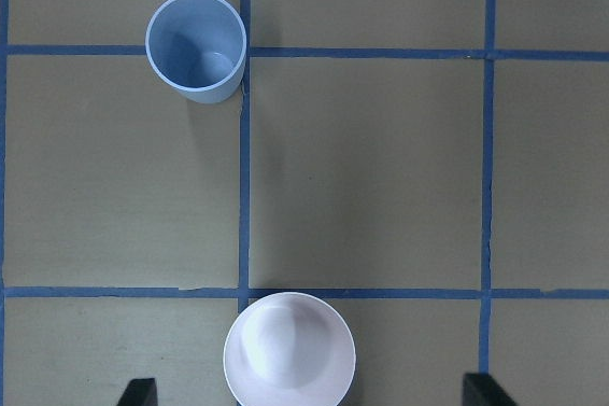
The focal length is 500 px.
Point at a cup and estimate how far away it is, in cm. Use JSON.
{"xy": [289, 348], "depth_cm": 49.3}
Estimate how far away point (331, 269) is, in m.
0.496
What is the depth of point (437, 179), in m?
0.497
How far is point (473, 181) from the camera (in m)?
0.497
